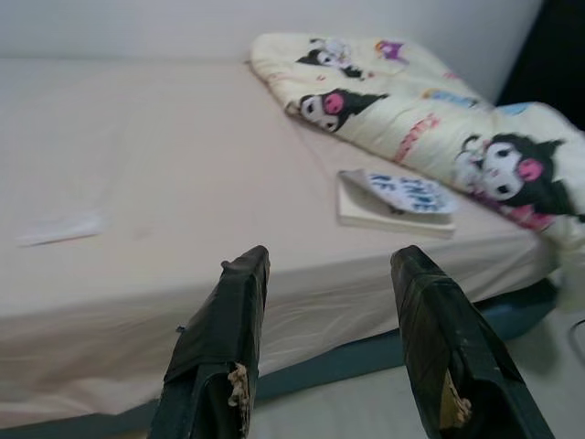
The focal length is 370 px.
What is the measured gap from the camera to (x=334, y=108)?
80.8cm

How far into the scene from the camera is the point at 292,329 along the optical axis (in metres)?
0.635

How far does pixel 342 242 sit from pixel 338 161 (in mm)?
238

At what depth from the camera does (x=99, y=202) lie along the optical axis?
2.055ft

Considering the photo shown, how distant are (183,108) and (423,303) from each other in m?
0.913

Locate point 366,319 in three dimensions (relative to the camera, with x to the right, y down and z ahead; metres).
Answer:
(0.132, 0.190, 0.675)

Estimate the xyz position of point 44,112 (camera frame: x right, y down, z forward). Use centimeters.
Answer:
(-55.9, -22.8, 83.1)

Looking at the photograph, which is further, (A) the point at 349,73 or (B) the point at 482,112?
(A) the point at 349,73

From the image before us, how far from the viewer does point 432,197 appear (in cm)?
67.9

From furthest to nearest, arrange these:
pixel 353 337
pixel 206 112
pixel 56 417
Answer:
1. pixel 206 112
2. pixel 353 337
3. pixel 56 417

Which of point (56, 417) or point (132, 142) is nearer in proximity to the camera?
point (56, 417)

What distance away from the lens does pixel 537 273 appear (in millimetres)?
770

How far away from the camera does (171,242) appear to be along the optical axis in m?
0.575

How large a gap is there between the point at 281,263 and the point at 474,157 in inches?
16.49

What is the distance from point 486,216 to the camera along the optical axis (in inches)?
27.15

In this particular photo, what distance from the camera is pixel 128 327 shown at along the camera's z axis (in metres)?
0.538

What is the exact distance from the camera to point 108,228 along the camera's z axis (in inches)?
23.06

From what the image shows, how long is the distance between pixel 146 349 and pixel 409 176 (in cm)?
57.2

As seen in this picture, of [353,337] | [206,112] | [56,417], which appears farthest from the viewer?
[206,112]

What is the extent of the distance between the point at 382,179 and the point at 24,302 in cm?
60.5

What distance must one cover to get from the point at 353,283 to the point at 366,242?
70mm

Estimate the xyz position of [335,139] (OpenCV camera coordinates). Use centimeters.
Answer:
(9.7, -17.2, 85.3)
